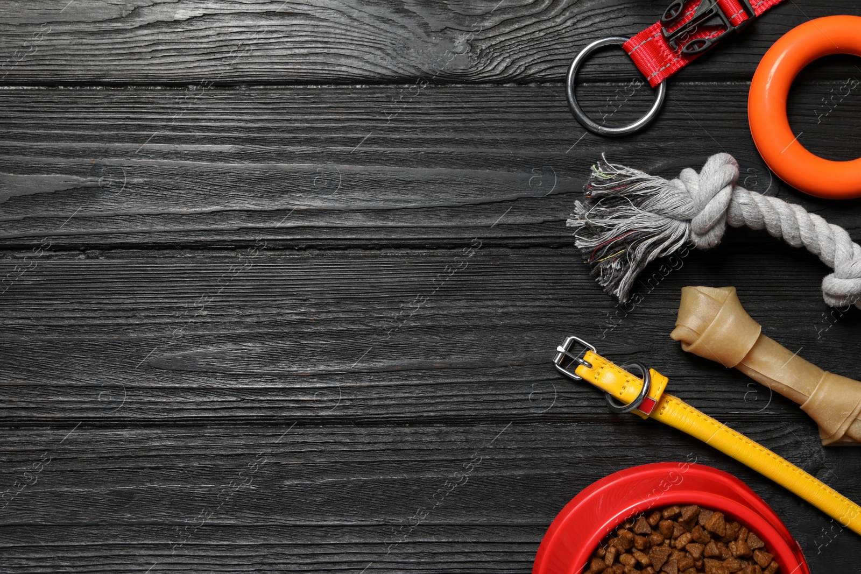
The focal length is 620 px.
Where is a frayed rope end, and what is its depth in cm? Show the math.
Position in the image: (627, 225)
Edges: (609, 293), (641, 171)
Size in pixels = sqrt((641 - 609)^2 + (293 - 171)^2) = 126 px
Real size: about 6.1 cm
Distance = focal length * real size / size in pixels = 620 * 6.1 / 126 = 30.0 cm
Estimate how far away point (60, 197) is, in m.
0.320
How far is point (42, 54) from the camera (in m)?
0.323
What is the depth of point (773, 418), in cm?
31.4
